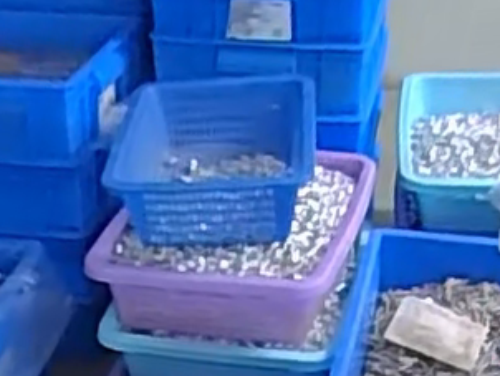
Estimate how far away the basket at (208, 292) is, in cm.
129.5
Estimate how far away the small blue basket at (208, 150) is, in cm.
127.6
